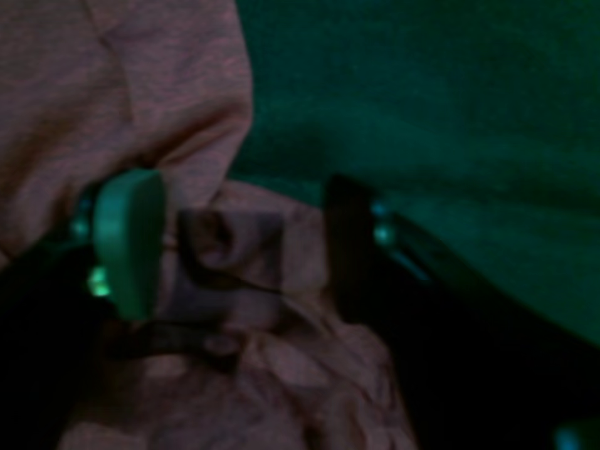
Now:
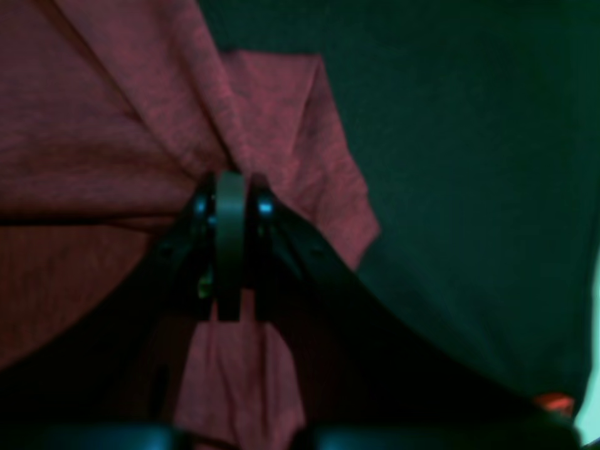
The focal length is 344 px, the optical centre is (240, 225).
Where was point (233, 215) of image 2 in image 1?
moved
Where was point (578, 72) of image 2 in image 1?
out of view
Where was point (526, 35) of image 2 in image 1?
out of view
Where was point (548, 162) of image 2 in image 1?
out of view
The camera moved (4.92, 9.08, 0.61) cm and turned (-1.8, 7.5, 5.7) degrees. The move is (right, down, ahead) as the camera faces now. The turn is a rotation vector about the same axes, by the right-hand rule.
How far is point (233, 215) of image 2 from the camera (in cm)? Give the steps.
In image 1: it moved, so can't triangulate
Depth by eye: about 9.3 cm
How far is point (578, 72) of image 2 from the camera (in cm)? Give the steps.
In image 1: out of view, so can't triangulate
Depth by eye: about 16.6 cm
